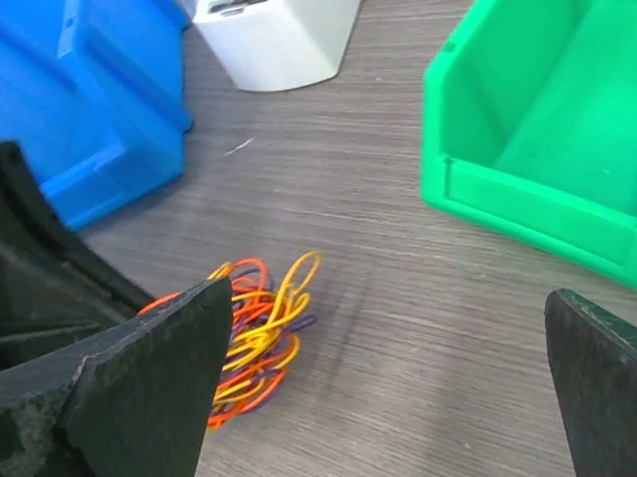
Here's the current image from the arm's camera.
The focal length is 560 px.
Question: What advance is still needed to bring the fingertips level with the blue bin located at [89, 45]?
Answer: 23.6 cm.

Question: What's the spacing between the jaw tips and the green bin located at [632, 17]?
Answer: Around 25.6 cm to the green bin located at [632, 17].

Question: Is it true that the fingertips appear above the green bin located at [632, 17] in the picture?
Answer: No.

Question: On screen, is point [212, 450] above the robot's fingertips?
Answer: No.

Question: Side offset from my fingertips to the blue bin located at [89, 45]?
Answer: It's 19.3 cm to the left.

